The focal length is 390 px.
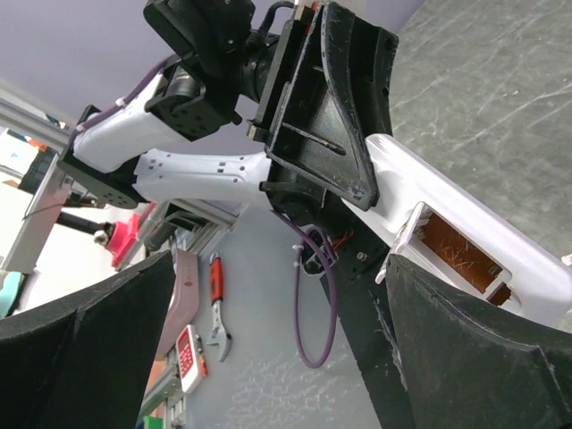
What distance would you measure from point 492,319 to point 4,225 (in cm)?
390.6

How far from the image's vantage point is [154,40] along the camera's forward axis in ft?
2.108

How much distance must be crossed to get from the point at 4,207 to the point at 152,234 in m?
2.908

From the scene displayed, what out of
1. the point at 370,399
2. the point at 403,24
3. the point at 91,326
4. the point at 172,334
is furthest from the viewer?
the point at 172,334

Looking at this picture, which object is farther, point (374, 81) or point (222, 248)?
point (222, 248)

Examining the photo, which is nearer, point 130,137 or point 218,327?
point 130,137

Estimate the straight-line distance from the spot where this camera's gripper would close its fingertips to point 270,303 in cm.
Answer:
50.1

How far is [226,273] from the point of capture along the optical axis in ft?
2.602

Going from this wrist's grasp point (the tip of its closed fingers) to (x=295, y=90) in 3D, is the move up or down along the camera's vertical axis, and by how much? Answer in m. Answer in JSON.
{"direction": "up", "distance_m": 0.094}

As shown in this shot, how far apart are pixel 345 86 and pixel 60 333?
0.196m

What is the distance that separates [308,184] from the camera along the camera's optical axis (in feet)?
1.534

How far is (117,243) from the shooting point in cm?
135.6

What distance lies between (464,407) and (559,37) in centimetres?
50.0

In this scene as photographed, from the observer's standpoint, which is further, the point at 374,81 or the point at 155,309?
the point at 374,81

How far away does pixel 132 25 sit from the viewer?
62.7 cm

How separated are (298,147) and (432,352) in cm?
17.4

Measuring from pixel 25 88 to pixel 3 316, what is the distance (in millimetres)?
2415

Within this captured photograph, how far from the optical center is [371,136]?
0.224m

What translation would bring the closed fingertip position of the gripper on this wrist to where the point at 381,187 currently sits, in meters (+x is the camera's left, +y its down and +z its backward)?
(-0.056, -0.033, -0.064)

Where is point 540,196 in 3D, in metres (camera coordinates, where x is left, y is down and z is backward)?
(-0.247, -0.018, -0.369)

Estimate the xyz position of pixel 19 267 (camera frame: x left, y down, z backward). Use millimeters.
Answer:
(574, 114, -838)

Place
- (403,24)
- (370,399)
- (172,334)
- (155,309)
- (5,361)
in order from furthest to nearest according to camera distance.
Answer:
(172,334)
(403,24)
(370,399)
(155,309)
(5,361)

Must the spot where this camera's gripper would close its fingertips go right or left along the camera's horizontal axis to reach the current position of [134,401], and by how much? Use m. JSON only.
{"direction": "left", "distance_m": 0.042}

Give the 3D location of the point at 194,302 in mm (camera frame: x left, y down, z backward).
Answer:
(192, 185, -818)

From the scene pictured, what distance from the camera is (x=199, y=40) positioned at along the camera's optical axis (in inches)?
11.09

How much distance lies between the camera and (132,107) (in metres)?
0.401

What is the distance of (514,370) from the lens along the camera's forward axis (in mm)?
62
